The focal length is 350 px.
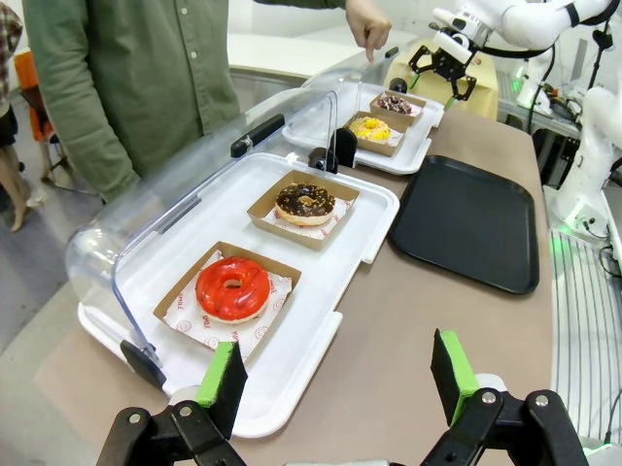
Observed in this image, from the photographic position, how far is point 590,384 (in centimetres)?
48.1

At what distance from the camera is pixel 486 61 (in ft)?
5.497

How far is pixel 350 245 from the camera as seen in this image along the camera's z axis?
1.742ft

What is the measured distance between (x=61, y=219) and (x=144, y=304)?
1.999 m

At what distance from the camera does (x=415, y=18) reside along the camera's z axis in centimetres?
209.1

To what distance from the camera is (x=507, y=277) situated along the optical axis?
49.6 centimetres

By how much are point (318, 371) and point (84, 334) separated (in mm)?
313

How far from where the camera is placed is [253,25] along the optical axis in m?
1.629

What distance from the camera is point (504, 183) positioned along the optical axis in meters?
0.689

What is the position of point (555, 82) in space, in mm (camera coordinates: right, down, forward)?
(1791, -1146, 1953)

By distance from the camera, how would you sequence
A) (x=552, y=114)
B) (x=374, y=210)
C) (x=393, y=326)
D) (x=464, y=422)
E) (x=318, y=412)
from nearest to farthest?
(x=464, y=422), (x=318, y=412), (x=393, y=326), (x=374, y=210), (x=552, y=114)

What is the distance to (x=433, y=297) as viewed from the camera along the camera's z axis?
1.529 feet

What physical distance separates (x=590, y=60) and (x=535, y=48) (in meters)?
1.834

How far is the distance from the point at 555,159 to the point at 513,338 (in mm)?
1877

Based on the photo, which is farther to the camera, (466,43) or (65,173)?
(65,173)

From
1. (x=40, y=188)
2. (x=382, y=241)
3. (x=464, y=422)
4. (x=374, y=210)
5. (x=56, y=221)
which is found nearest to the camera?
(x=464, y=422)

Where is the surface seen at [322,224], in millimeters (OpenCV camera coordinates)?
(18, -21, 544)

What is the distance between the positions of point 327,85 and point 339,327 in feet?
1.284

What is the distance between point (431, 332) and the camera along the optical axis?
0.423m

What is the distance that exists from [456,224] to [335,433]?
412mm

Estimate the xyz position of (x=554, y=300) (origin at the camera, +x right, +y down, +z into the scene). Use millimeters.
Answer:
(532, 136, 633)

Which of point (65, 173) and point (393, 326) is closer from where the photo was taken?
point (393, 326)

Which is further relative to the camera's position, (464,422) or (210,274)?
(210,274)
